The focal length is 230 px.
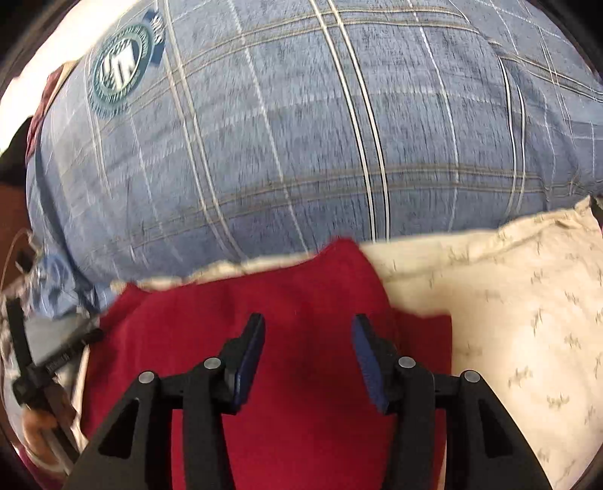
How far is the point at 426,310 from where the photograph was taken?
160mm

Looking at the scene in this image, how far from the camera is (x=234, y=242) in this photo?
0.759 ft

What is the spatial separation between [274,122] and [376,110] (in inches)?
3.31

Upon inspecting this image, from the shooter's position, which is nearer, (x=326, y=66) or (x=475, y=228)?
(x=326, y=66)

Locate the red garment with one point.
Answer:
(302, 302)

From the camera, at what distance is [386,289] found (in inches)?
7.38

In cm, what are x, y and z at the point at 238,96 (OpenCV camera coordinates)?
(-5.8, -14.0, 15.9)

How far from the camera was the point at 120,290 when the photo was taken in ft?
0.945

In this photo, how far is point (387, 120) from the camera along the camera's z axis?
0.504 feet

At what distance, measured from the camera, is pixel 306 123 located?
0.165 meters

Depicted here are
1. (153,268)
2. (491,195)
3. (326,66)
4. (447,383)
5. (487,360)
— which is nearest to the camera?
(447,383)

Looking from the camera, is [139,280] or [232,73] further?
[139,280]

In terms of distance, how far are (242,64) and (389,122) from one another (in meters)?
0.136

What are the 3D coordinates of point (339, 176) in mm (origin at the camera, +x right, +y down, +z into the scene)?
(28, -68, 183)

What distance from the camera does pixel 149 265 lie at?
263mm

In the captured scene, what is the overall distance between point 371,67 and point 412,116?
52 mm

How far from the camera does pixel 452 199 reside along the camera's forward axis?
0.177 m

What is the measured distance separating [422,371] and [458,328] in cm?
10.2

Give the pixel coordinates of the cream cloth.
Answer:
(509, 302)
